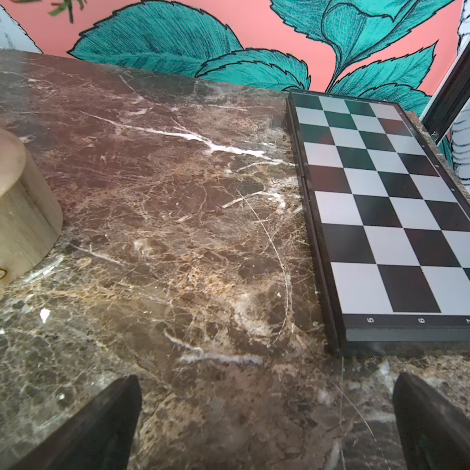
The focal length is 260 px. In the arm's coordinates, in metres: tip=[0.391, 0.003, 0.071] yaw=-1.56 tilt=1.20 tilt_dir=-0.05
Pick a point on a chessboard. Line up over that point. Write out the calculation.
Chessboard: pixel (402, 211)
Spot straight below the gripper: (247, 423)
Offset right in the picture ≈ 0.114 m
Offset up in the picture ≈ 0.132 m
Picture right, in the arm's axes = (cos(yaw), sin(yaw)) = (cos(-1.56), sin(-1.56)) = (0.011, -1.000)
Picture up, in the arm's axes = (-sin(yaw), cos(yaw)) = (1.000, 0.011)
Move = offset right * picture right + offset up * picture up = 0.114 * (0.011, -1.000) + 0.132 * (1.000, 0.011) = (0.133, -0.113) m
Goal = tip + move = (0.391, 0.003) + (0.133, -0.113) = (0.524, -0.110) m
Length of the move = sqrt(0.133^2 + (-0.113)^2) = 0.175 m
Lined up to begin with (within 0.02 m)? 0.175 >= 0.02, so no
